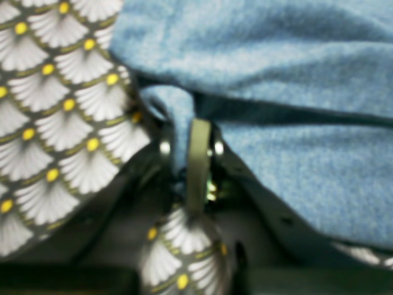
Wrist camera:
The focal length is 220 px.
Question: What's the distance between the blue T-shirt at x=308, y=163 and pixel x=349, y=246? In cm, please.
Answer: 4.3

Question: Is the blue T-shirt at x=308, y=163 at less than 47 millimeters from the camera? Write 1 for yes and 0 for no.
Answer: 0

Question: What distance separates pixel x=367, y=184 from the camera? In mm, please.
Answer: 106

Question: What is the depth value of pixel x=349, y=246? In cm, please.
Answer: 10.7

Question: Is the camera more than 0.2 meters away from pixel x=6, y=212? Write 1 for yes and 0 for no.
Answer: 0

